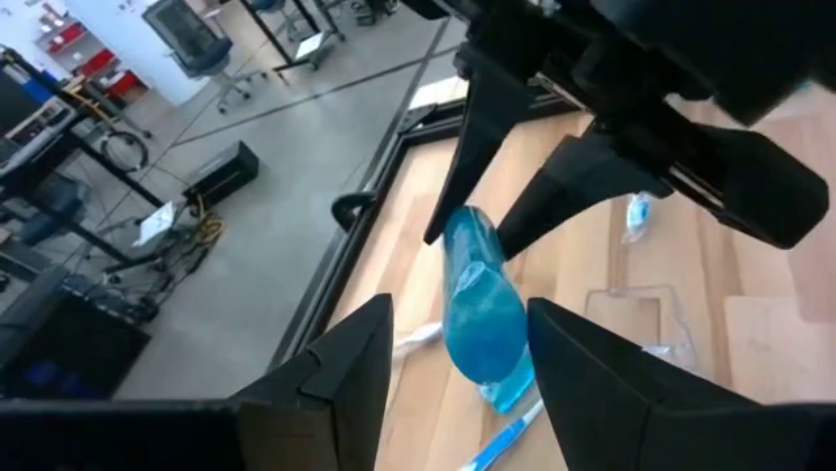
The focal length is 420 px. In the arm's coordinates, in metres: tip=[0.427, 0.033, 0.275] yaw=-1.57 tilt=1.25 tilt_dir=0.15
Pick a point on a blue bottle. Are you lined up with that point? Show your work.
Blue bottle: at (486, 335)
Spot straight below the gripper: (460, 313)
Gap right in the picture: about 0.005 m
Gap up in the picture: about -0.005 m
Picture right, in the arm's axes = (cos(yaw), sin(yaw)) = (cos(-1.57), sin(-1.57)) = (0.001, -1.000)
Picture up, in the arm's axes = (-sin(yaw), cos(yaw)) = (1.000, 0.001)
Move = gap right * picture right + gap up * picture up = 0.005 * (0.001, -1.000) + (-0.005) * (1.000, 0.001) = (-0.005, -0.005) m
New position = tip + move = (0.427, 0.033) + (-0.005, -0.005) = (0.422, 0.028) m
Length of the move = sqrt((-0.005)^2 + (-0.005)^2) = 0.007 m
Lined up (within 0.02 m)? 0.007 < 0.02, so yes
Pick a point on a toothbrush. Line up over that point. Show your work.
Toothbrush: at (503, 440)
Spot straight below the gripper: (460, 313)
Gap right in the picture: about -0.054 m (as if seen from straight overhead; perspective puts the point's pixel right of the landing spot)
Gap up in the picture: about 0.080 m (as if seen from straight overhead; perspective puts the point's pixel below the landing spot)
Picture right, in the arm's axes = (cos(yaw), sin(yaw)) = (cos(-1.57), sin(-1.57)) = (0.001, -1.000)
Picture up, in the arm's axes = (-sin(yaw), cos(yaw)) = (1.000, 0.001)
Move = gap right * picture right + gap up * picture up = -0.054 * (0.001, -1.000) + 0.080 * (1.000, 0.001) = (0.080, 0.054) m
New position = tip + move = (0.427, 0.033) + (0.080, 0.054) = (0.507, 0.087) m
Length of the move = sqrt(0.080^2 + 0.054^2) = 0.097 m
Lined up to begin with (within 0.02 m)? 0.097 >= 0.02, so no
